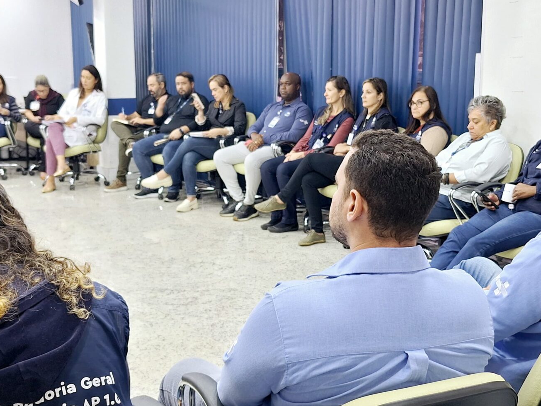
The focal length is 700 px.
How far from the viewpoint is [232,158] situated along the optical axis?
20.4 ft

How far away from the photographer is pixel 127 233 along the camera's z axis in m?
5.49

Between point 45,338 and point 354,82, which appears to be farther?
point 354,82

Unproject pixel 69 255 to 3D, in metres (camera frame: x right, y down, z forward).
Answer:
(-1.36, 0.36, 4.81)

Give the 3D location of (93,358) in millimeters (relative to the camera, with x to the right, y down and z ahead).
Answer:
(-344, 303, 1389)

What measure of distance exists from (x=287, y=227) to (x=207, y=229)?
25.2 inches

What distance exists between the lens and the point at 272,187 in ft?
19.1

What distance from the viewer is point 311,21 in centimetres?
635

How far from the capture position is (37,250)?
1.56 meters

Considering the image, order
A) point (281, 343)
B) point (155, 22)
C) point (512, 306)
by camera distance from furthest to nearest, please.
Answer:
point (155, 22), point (512, 306), point (281, 343)

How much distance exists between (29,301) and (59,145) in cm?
641

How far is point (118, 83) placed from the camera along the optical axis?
7.95 m

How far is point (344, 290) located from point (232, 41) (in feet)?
20.7

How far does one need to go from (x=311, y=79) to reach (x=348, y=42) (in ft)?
1.83

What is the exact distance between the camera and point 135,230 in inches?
220

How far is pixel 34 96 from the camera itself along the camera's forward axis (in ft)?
27.0

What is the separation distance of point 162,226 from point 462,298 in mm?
4543

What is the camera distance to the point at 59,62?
982cm

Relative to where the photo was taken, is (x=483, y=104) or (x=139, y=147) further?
(x=139, y=147)

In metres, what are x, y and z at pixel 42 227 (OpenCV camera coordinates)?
(-1.81, 0.20, 5.68)

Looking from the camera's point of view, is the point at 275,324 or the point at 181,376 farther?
the point at 181,376

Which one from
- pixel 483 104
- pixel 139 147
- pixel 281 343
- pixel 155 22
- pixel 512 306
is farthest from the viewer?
pixel 155 22

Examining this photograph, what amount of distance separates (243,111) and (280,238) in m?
1.78
